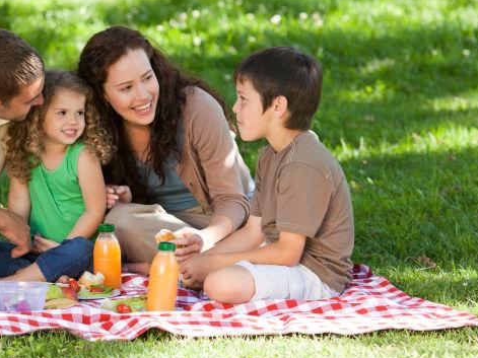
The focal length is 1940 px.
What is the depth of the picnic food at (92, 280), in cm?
791.8
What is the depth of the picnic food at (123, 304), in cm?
756.5
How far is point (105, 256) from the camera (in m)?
8.03
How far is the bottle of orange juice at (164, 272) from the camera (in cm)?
730.7
